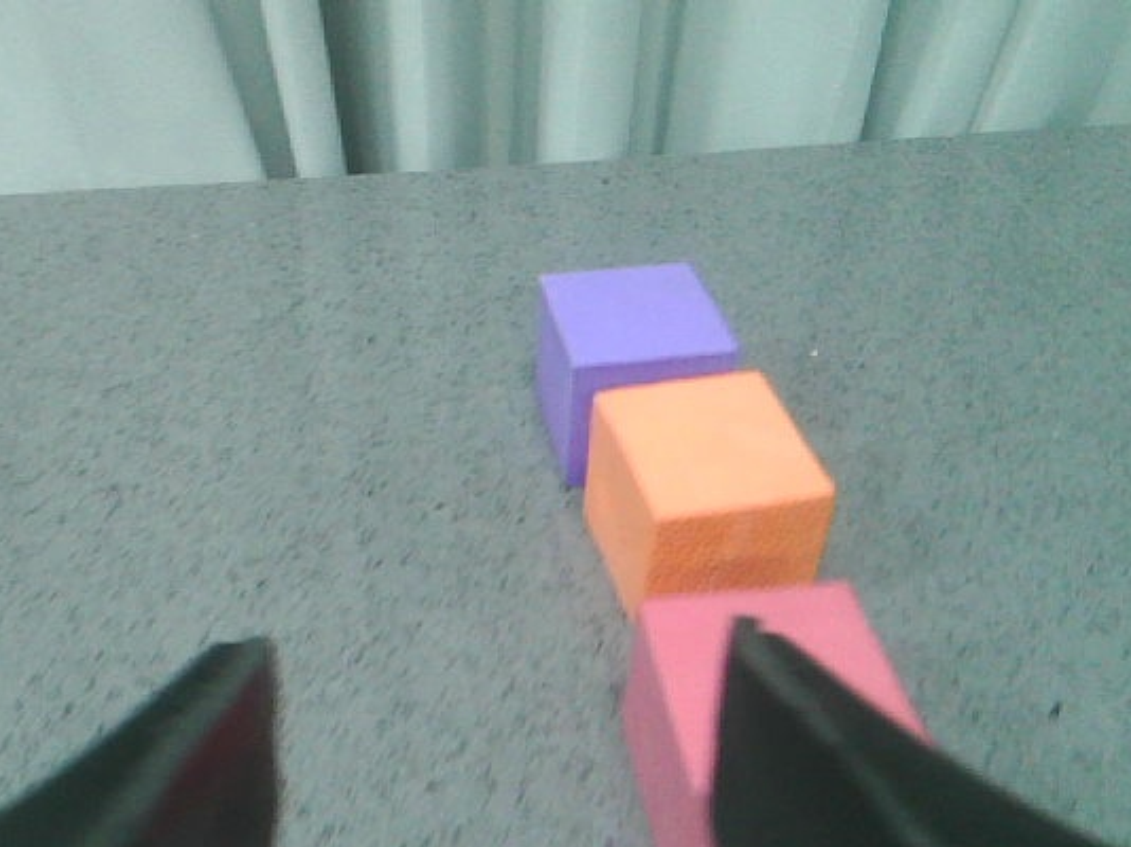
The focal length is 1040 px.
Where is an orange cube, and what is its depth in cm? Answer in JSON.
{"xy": [710, 496], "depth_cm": 31.2}
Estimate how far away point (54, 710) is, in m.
0.33
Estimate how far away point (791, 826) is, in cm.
9.4
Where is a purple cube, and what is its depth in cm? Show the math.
Position in the image: (615, 327)
Endpoints: (538, 398), (697, 277)
Size in pixels = √((697 − 538)² + (398 − 277)²) = 200 px
True size ≈ 7.7 cm
Distance from the camera = focal length × true size ÷ size in pixels = 1040 × 7.7 ÷ 200 = 40.0 cm
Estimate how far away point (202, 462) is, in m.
0.41
